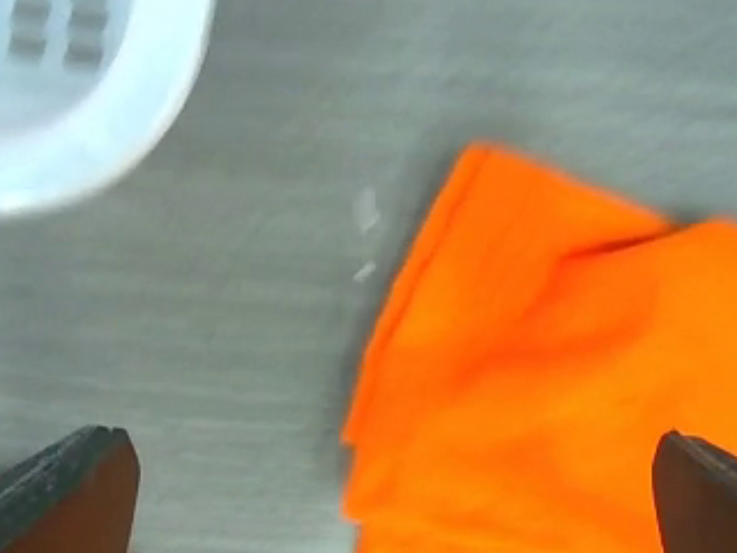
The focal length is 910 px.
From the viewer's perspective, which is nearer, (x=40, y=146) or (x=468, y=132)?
(x=40, y=146)

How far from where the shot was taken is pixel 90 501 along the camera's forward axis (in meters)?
0.13

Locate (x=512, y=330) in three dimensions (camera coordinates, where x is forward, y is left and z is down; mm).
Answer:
(260, -42, 16)

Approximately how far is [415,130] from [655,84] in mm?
71

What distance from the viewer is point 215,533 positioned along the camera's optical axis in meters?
0.26

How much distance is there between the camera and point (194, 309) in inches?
10.38

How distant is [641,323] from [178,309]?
0.439 feet

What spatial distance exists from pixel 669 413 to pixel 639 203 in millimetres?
62

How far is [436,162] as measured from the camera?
0.866 feet

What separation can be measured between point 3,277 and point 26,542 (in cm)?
17.3

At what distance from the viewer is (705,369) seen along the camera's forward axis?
0.26 meters

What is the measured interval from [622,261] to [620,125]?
0.130ft

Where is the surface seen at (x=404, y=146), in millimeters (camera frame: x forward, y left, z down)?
(264, -11, -37)

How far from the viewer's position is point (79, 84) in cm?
26.0

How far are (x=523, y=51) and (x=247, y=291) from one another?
106mm

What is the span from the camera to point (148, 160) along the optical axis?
0.26 m

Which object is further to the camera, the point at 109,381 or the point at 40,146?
the point at 109,381

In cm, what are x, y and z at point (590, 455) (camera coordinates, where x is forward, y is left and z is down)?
(25.9, -6.5, 5.2)

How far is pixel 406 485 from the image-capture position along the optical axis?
25.8 cm

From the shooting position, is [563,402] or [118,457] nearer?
[118,457]

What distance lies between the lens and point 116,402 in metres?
0.26
